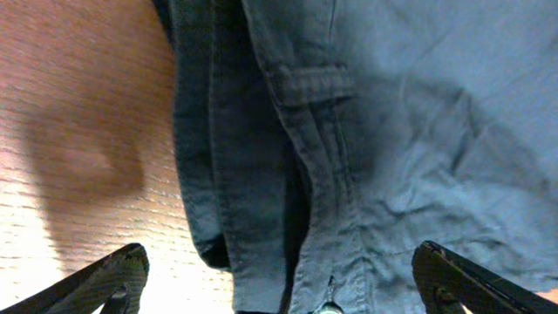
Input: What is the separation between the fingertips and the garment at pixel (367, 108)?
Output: About 0.103 metres from the garment at pixel (367, 108).
